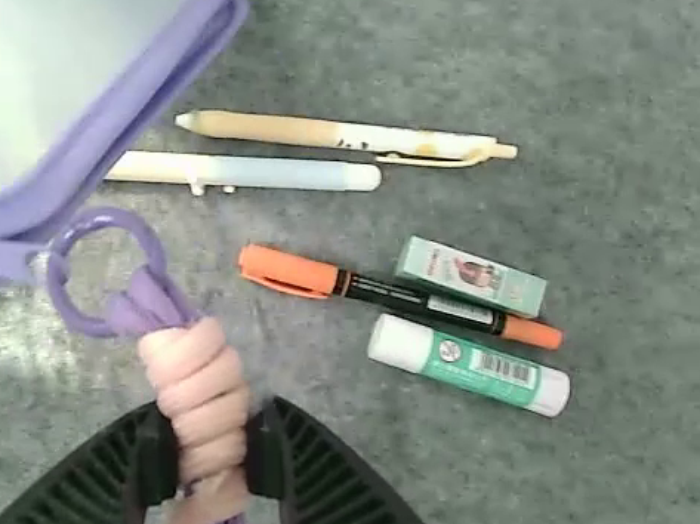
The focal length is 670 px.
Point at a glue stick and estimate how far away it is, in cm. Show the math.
Location: (468, 364)
Edges: (372, 334), (567, 399)
Apparent size = sqrt((567 - 372)^2 + (399 - 334)^2) = 206 px
Physical size: about 8.2 cm
Distance = focal length * physical size / apparent size = 670 * 8.2 / 206 = 26.7 cm
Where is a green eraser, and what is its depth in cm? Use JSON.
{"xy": [471, 274], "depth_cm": 27.0}
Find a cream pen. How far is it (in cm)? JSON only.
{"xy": [347, 135], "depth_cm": 28.1}
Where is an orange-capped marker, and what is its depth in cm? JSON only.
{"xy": [398, 295], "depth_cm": 27.6}
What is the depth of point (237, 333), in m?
0.283
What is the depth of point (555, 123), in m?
0.292
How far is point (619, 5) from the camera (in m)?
0.295
